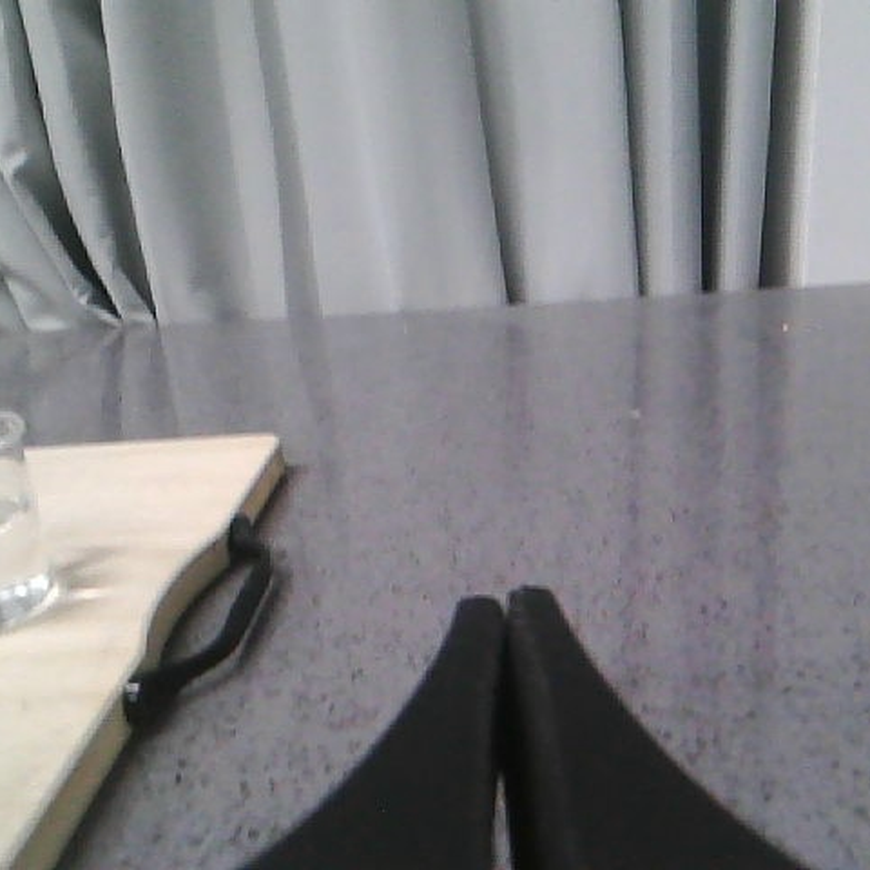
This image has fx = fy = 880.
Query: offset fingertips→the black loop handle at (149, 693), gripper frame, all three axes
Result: Left 102 mm / down 92 mm / forward 113 mm.
